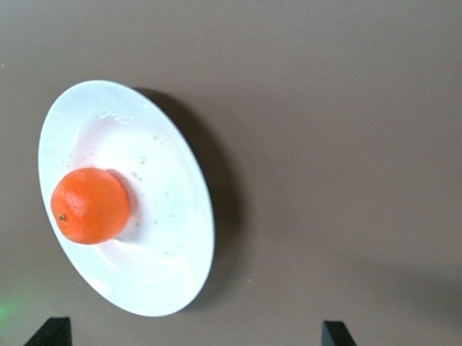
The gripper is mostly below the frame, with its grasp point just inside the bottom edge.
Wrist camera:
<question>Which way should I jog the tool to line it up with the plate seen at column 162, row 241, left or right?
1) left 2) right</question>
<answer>1) left</answer>
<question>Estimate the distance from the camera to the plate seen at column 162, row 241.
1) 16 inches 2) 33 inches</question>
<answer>1) 16 inches</answer>
